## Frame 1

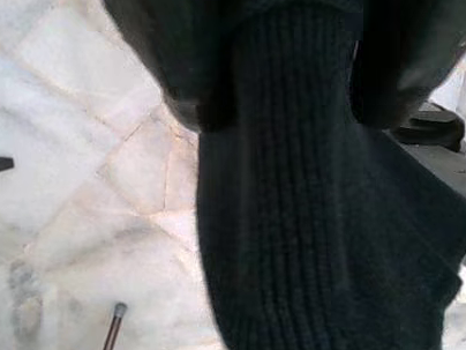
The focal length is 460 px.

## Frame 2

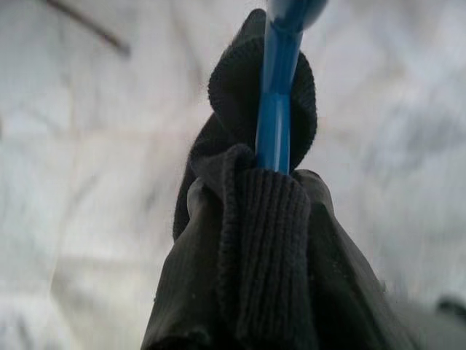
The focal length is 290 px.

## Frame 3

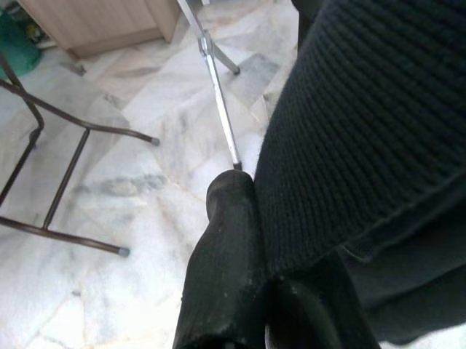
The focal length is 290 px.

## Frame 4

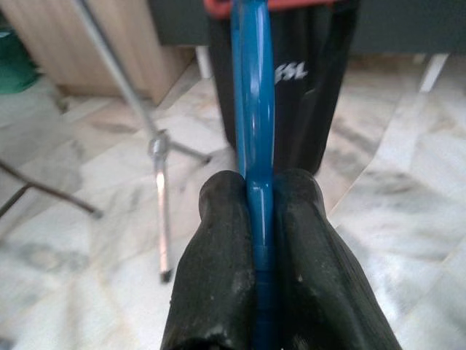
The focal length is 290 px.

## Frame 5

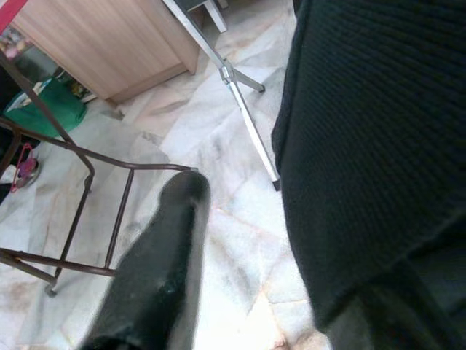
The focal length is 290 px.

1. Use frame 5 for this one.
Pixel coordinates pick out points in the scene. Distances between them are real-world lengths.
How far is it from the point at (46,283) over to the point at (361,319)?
55.3 in
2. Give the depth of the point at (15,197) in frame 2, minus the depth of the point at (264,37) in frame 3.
-15.4 in
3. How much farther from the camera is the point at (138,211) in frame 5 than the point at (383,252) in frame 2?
19.0 in
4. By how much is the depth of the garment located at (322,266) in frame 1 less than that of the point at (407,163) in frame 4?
35.1 in
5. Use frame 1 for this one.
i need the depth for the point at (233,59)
2.7 in
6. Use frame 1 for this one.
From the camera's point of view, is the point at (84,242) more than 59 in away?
no
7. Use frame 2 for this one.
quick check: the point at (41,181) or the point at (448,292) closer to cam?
the point at (448,292)
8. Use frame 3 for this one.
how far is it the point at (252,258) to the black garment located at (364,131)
1.4 in
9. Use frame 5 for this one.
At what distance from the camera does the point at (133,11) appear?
43.3 in
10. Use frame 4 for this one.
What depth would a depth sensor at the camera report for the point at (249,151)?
3.3 in
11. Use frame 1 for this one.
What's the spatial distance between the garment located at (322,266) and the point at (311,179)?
0.5 in
